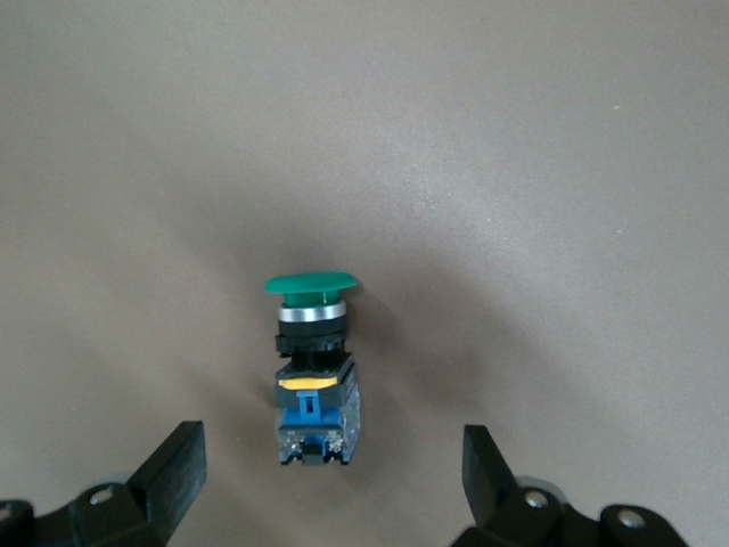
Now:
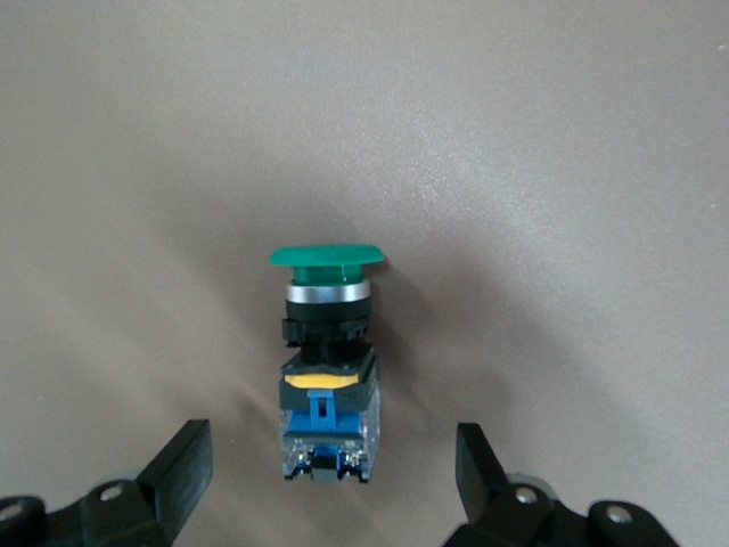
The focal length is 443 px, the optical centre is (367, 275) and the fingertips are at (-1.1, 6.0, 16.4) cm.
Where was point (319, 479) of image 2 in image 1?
[309, 463]
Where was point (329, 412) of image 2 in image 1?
[315, 409]
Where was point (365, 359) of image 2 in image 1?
[343, 365]
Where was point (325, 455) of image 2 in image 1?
[313, 443]
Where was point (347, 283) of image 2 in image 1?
[327, 304]
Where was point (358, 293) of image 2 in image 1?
[336, 312]
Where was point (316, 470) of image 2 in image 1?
[306, 456]
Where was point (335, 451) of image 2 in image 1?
[321, 440]
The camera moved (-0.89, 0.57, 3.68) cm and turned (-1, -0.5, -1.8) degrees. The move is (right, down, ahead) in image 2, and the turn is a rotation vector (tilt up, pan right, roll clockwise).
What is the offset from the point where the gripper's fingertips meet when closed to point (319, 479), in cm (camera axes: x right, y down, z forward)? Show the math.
Same point in image 1: (309, 463)
Lens distortion: small
Without the rotation = (309, 463) rotated by (1, 0.5, 1.8) degrees = (308, 452)
Shift in y = 452 - 479 = -27 px
Pixels from centre = 452 - 275 = 177 px
Depth = (focal length * move down - pixels from centre * move ahead) / shift = (443 * 0.57 - 177 * 3.68) / (-27) = (252.51 - 651.36) / (-27) = -398.85 / (-27) = 14.8 cm
Right of the camera = (x - centre x) * depth / focal length = (319 - 367) * 14.8 / 443 = -1.6 cm
Down from the camera = (y - centre y) * depth / focal length = (479 - 275) * 14.8 / 443 = 6.8 cm
Offset = (right, down, depth) - fingertips = (-1.6, 6.8, 14.8) - (-1.1, 6.0, 16.4) = (-0.5, 0.8, -1.6) cm
Would the fingertips close on that exact spot? yes
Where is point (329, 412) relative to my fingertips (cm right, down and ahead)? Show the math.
Same point in image 1: (315, 409)
Lens distortion: small
Without the rotation = (315, 409) rotated by (1, 0.5, 1.8) degrees = (315, 399)
Shift in x = 315 - 329 = -14 px
Pixels from centre = 315 - 367 = -52 px
Depth = (focal length * move right - pixels from centre * move ahead) / shift = (443 * (-0.89) - (-52) * 3.68) / (-14) = (-394.27 - (-191.36)) / (-14) = -202.91 / (-14) = 14.5 cm
Right of the camera = (x - centre x) * depth / focal length = (329 - 367) * 14.5 / 443 = -1.2 cm
Down from the camera = (y - centre y) * depth / focal length = (412 - 275) * 14.5 / 443 = 4.5 cm
Offset = (right, down, depth) - fingertips = (-1.2, 4.5, 14.5) - (-1.1, 6.0, 16.4) = (-0.1, -1.5, -1.9) cm
Would the fingertips close on that exact spot? maybe
